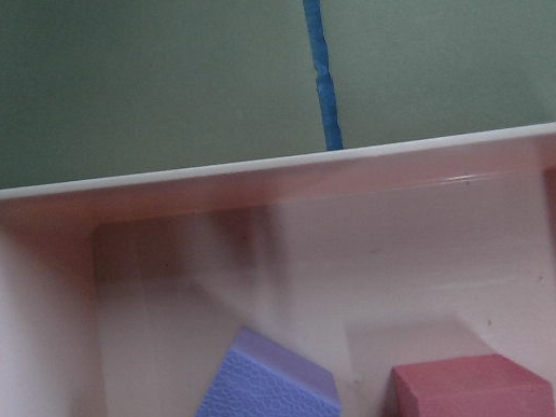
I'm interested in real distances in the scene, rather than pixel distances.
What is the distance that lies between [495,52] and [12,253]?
293 mm

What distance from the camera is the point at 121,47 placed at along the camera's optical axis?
1.042 feet

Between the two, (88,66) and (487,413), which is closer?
(487,413)

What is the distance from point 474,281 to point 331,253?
0.282 feet

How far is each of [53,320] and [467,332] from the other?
0.235m

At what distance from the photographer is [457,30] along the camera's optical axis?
31.0 cm

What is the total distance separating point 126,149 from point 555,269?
270 millimetres

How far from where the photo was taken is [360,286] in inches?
11.82

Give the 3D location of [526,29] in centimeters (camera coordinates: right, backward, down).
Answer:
(15.0, -30.9, -10.8)

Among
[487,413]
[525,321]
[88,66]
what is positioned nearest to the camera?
[487,413]

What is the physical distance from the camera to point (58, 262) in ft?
0.892

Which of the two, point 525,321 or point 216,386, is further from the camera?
point 525,321

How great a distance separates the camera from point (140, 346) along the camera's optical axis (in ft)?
0.991

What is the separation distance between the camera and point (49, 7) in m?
0.321

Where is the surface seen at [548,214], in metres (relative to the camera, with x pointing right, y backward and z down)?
(0.160, -0.299, 0.004)

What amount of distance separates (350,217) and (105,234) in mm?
152

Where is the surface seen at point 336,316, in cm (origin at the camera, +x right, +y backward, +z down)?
(3.5, -30.0, 6.5)

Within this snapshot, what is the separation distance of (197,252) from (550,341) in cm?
21.6

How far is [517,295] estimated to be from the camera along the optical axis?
29.7 centimetres

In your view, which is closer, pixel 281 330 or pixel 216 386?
pixel 216 386

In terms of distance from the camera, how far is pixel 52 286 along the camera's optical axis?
0.262m

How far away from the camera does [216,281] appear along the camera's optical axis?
0.995ft

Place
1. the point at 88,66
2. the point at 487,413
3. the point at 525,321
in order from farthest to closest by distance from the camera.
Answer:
the point at 88,66 > the point at 525,321 > the point at 487,413
